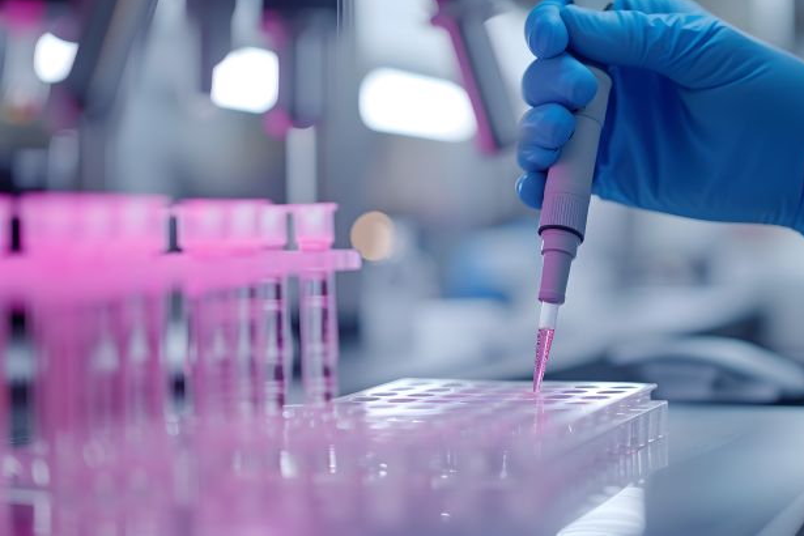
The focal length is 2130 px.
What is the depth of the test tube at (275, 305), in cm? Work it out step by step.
Edges: (271, 203), (277, 407)
Real span ≈ 7.7 cm
Apparent span = √((277 − 271)² + (407 − 203)²) = 204 px
Depth = focal length × real span ÷ apparent span = 2130 × 7.7 ÷ 204 = 80.4 cm
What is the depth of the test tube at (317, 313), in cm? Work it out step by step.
Edges: (313, 203), (315, 401)
Real span ≈ 7.5 cm
Apparent span = √((315 − 313)² + (401 − 203)²) = 198 px
Depth = focal length × real span ÷ apparent span = 2130 × 7.5 ÷ 198 = 80.7 cm
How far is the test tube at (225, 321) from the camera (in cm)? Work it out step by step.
Edges: (220, 199), (218, 415)
Real span ≈ 7.9 cm
Apparent span = √((220 − 218)² + (415 − 199)²) = 216 px
Depth = focal length × real span ÷ apparent span = 2130 × 7.9 ÷ 216 = 77.9 cm
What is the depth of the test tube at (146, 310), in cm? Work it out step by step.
Edges: (139, 194), (139, 415)
Real span ≈ 7.8 cm
Apparent span = 415 − 194 = 221 px
Depth = focal length × real span ÷ apparent span = 2130 × 7.8 ÷ 221 = 75.2 cm
